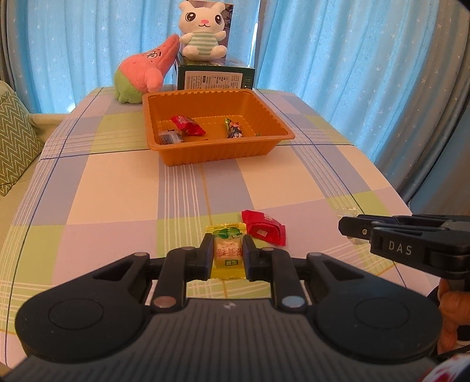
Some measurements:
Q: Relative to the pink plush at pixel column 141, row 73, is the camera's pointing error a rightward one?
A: yes
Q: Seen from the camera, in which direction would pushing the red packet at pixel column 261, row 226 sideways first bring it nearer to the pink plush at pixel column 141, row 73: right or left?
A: left
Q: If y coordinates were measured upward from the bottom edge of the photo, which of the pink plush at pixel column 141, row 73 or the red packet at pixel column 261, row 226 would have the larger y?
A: the pink plush
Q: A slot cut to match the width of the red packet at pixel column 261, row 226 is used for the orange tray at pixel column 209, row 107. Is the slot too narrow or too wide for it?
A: too narrow
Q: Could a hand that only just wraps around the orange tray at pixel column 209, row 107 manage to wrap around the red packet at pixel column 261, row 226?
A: yes
